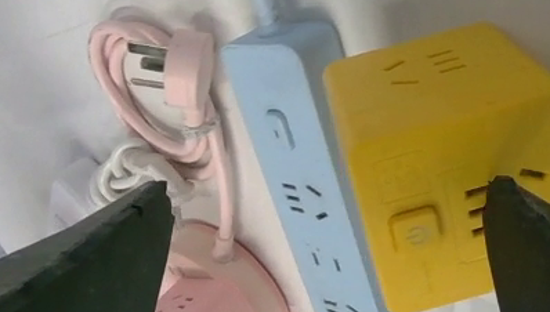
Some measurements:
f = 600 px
Check which of the spot at pixel (51, 269) and the spot at pixel (406, 4) is farther from the camera. Answer in a sentence. I'd go with the spot at pixel (406, 4).
between the spot at pixel (329, 18) and the spot at pixel (336, 250) which is further from camera
Answer in a sentence. The spot at pixel (336, 250) is the more distant one.
Am I right that the spot at pixel (104, 68) is closer to the camera than the spot at pixel (332, 97), or not? (yes/no) No.
The spot at pixel (162, 200) — depth? Roughly is fine. Tell me briefly. Maybe 145 millimeters.
Tell me the distance between the spot at pixel (406, 4) and the spot at pixel (104, 68). Roughly is fine. Answer in a sentence. My estimate is 199 millimeters.
